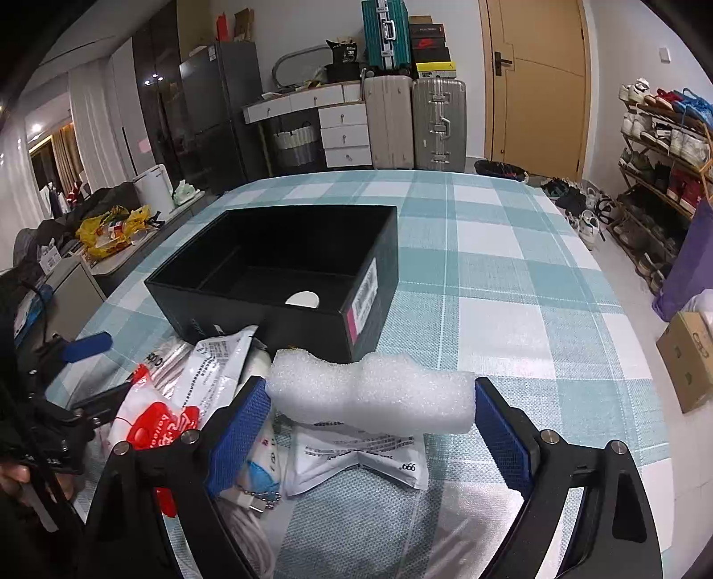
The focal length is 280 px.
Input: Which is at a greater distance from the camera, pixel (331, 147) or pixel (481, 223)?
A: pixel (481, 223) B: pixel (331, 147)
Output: B: pixel (331, 147)
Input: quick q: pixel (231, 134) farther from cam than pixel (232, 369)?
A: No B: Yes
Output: B: Yes
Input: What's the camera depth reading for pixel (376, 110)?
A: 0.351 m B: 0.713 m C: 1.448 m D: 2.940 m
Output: C: 1.448 m
